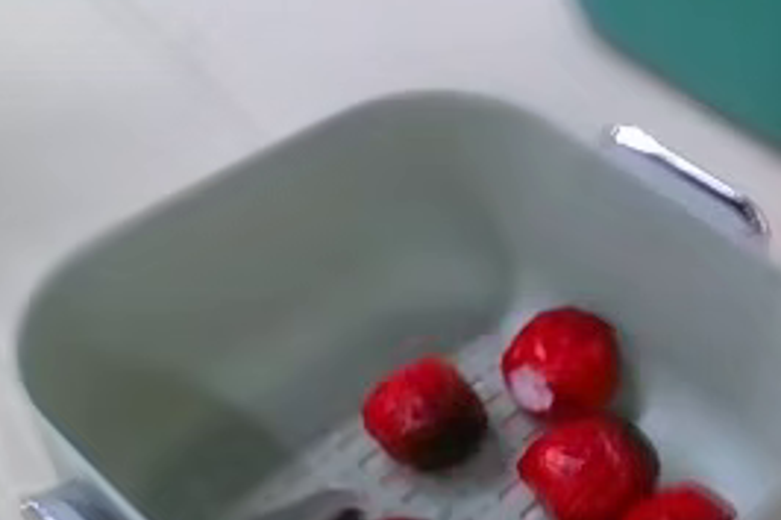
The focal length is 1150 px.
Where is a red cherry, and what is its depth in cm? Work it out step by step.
Location: (562, 371)
Endpoints: (503, 372), (619, 353)
Apparent span = sqrt((619 - 503)^2 + (372 - 353)^2) = 118 px
Physical span: about 3.1 cm
Depth = focal length * physical span / apparent span = 1150 * 3.1 / 118 = 30.2 cm
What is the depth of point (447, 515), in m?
0.279
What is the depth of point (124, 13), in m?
0.407
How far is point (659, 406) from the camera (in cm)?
30.3
